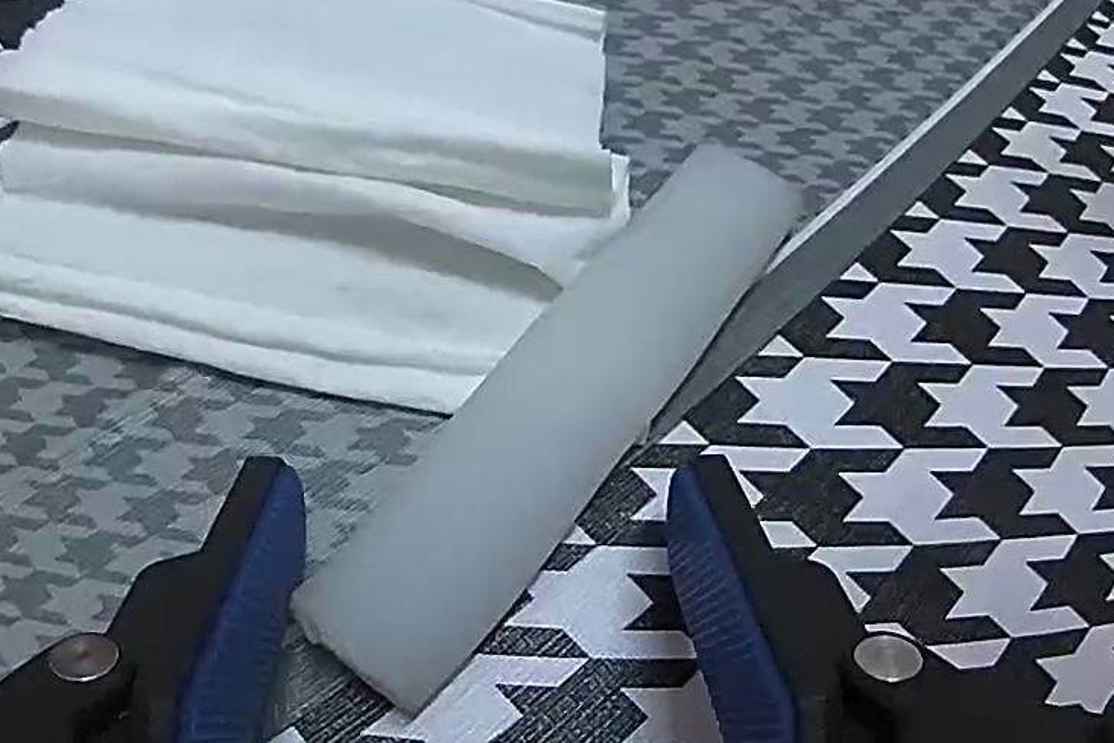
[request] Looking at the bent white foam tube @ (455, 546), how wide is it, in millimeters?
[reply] Roughly 22 millimeters.
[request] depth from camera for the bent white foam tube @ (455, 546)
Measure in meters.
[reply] 0.116 meters.
